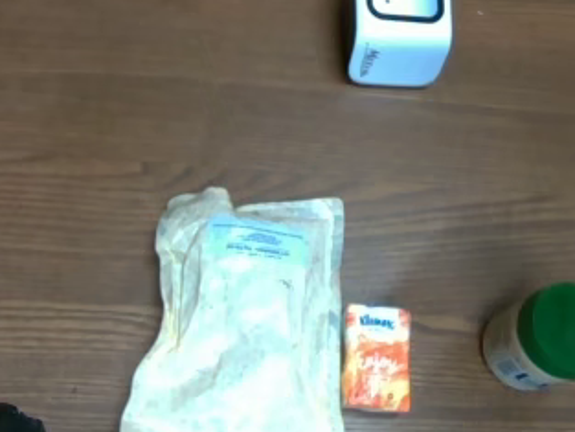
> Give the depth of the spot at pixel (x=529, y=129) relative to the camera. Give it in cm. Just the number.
57.8
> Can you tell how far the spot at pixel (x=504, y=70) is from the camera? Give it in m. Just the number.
0.603
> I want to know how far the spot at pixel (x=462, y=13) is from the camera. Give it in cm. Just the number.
62.7
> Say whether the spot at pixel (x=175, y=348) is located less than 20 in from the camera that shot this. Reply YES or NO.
YES
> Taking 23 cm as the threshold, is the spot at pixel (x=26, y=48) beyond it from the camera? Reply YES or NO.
YES
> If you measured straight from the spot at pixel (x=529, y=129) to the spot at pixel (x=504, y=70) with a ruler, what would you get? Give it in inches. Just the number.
2.8
